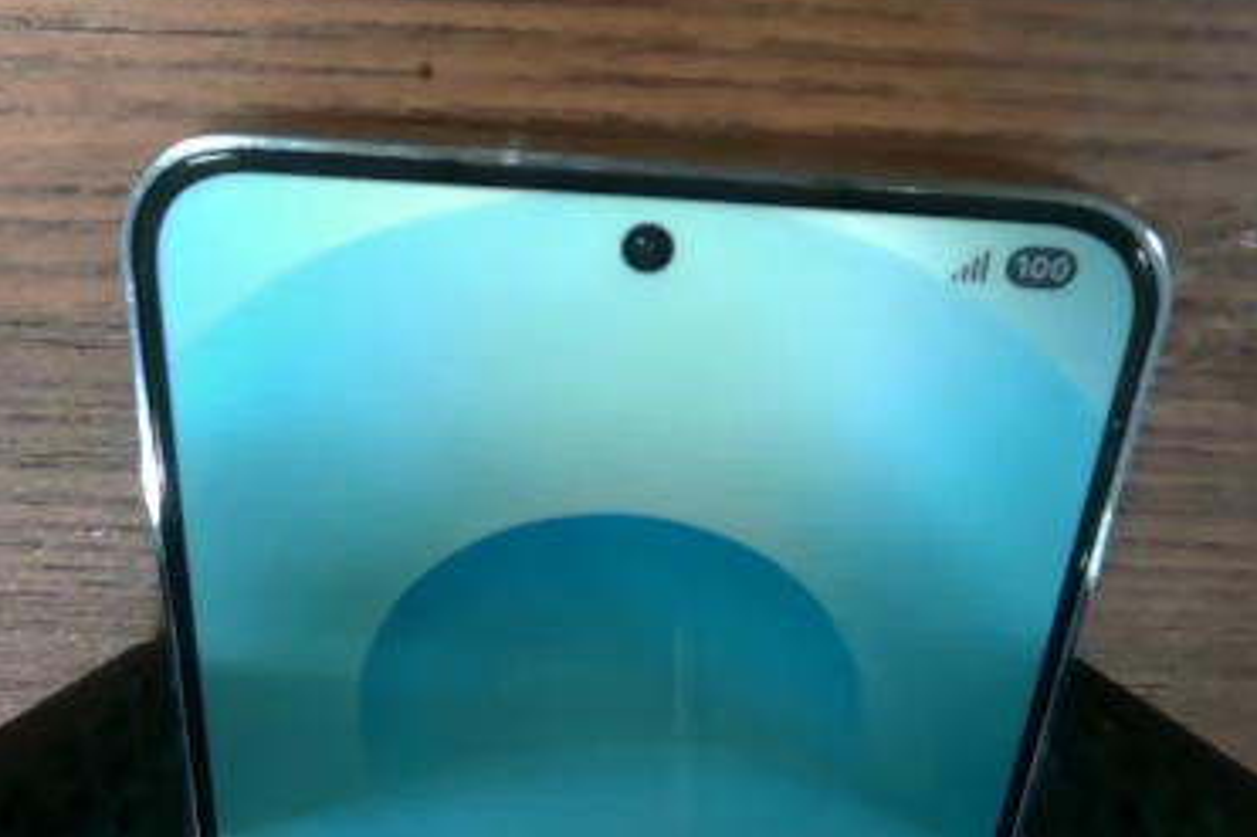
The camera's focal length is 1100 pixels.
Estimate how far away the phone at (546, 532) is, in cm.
8.0
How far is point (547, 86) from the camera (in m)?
0.08
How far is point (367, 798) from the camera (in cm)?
8.7
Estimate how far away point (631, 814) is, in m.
0.09
